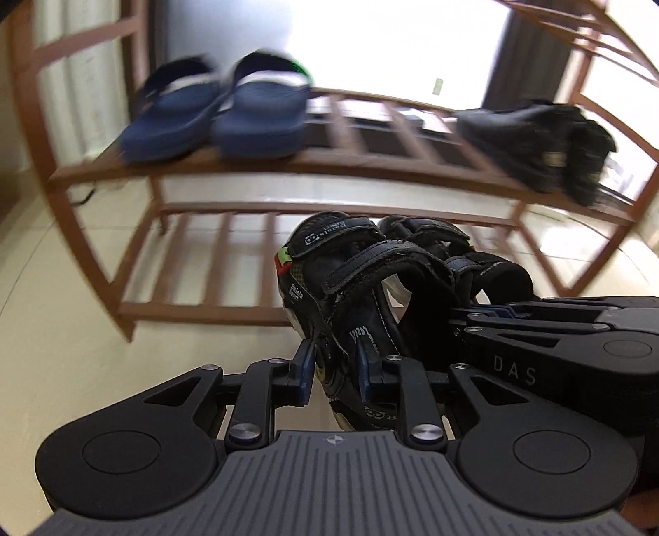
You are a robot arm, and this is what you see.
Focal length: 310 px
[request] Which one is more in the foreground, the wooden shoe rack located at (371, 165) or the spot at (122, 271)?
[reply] wooden shoe rack located at (371, 165)
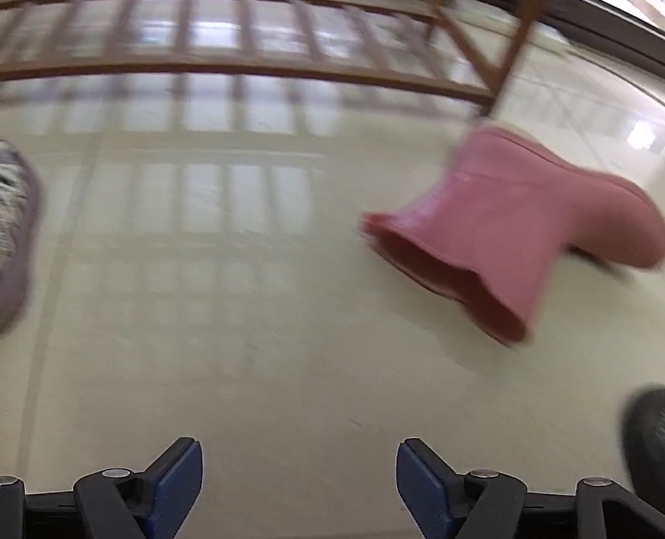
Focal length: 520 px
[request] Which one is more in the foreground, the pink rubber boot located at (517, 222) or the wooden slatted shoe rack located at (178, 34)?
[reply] pink rubber boot
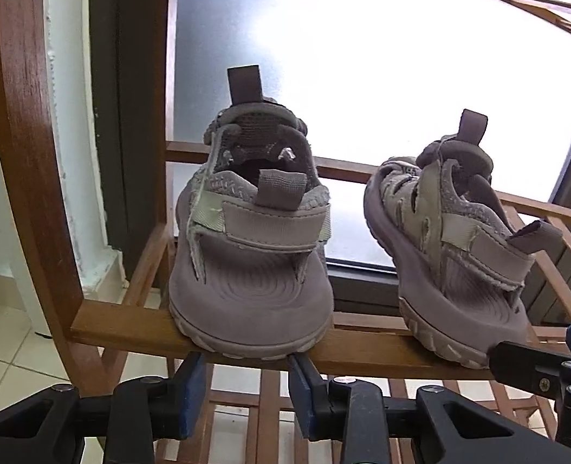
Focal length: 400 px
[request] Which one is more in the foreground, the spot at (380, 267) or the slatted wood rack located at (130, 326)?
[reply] slatted wood rack located at (130, 326)
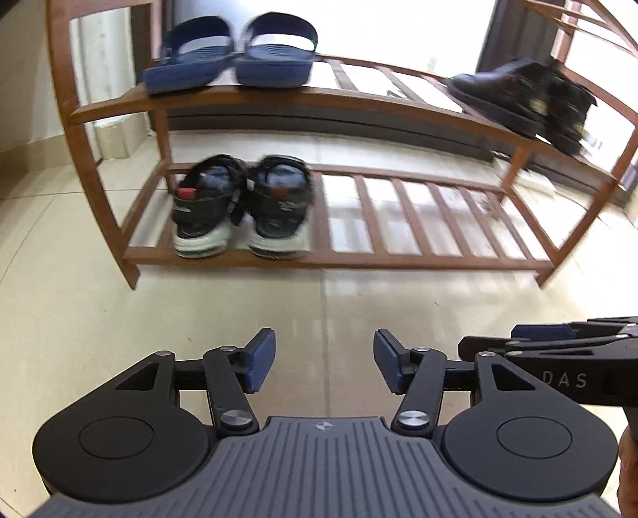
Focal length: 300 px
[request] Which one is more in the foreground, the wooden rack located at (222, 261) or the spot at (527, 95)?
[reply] spot at (527, 95)
